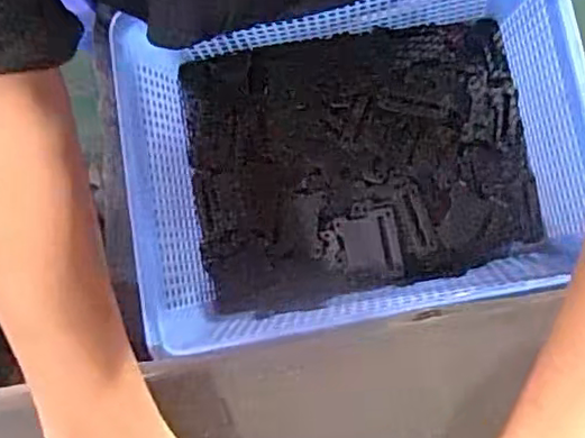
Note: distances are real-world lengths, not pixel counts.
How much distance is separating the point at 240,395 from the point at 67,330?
10.3 centimetres

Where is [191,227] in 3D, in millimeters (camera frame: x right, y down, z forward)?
(-73, 5, 502)

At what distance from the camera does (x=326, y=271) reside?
1.593 ft

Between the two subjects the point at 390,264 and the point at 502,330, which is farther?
the point at 390,264

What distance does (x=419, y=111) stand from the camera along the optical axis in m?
0.490

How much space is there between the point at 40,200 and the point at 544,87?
0.336 m

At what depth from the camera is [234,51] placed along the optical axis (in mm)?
509

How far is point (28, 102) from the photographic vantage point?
34.1 cm

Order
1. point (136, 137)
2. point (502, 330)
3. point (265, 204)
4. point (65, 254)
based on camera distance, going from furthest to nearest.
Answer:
point (265, 204) → point (136, 137) → point (502, 330) → point (65, 254)

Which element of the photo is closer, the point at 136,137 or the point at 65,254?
the point at 65,254

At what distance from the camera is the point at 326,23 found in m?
0.487

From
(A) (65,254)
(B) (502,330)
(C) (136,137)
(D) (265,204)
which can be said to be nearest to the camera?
(A) (65,254)

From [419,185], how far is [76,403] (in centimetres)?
26.5

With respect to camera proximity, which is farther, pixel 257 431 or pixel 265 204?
pixel 265 204

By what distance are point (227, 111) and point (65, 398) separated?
242 millimetres

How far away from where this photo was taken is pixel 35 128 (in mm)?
340

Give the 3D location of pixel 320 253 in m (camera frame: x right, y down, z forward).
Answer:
(0.021, 0.024, 0.488)

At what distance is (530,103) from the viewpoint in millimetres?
482

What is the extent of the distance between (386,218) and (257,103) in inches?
5.17

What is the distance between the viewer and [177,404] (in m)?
0.383

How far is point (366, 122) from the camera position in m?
0.493

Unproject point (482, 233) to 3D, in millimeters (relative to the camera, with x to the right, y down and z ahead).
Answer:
(141, 10, 490)
